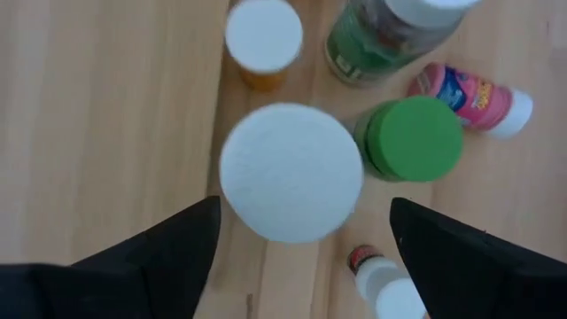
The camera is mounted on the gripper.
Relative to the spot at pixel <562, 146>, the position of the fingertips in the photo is lower.
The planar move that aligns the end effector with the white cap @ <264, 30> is 23 millimetres to the left and 70 millimetres up.
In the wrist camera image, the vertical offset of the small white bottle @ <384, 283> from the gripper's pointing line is 74 millimetres down.
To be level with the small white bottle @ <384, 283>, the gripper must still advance 43 millimetres.
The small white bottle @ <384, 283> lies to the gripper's right.
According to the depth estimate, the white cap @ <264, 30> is 163 millimetres from the camera.
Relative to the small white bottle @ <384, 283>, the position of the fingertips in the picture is higher.
